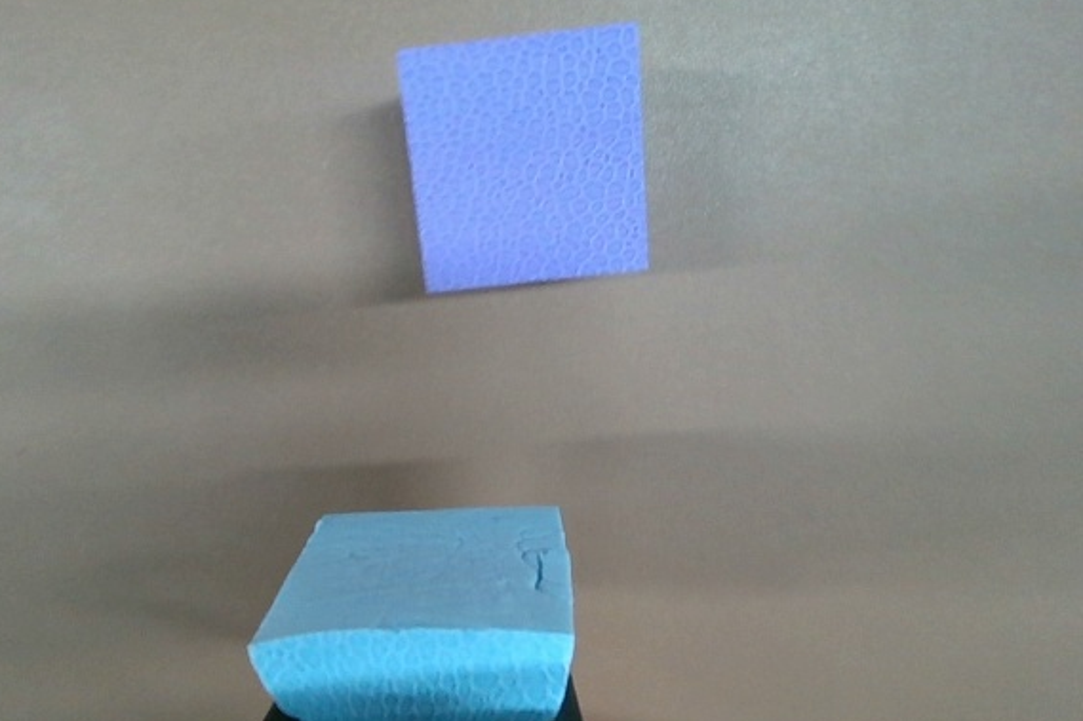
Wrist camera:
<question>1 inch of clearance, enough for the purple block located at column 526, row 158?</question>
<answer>no</answer>
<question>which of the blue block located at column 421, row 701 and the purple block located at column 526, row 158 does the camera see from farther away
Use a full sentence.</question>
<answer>When the blue block located at column 421, row 701 and the purple block located at column 526, row 158 are compared by camera distance, the farther is the purple block.</answer>
